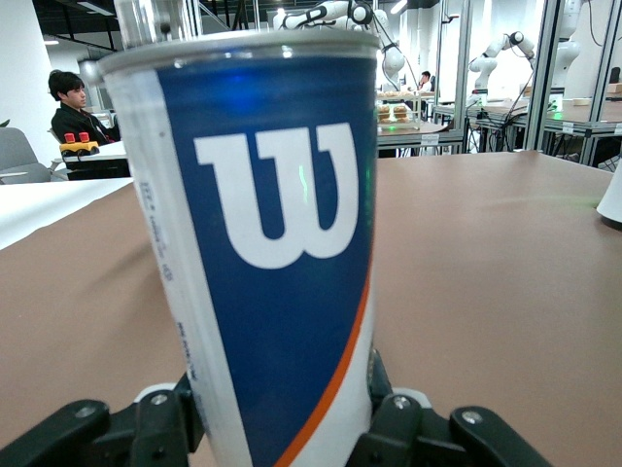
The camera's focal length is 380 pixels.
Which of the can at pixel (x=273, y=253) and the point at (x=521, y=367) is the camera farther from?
the point at (x=521, y=367)
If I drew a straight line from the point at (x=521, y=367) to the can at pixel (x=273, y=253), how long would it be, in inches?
11.1 inches
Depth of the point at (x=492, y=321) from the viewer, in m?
0.348 meters
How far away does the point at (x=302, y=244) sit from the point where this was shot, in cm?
8.9 centimeters
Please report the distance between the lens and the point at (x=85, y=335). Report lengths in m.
0.364 meters
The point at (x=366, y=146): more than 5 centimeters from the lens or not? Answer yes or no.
yes
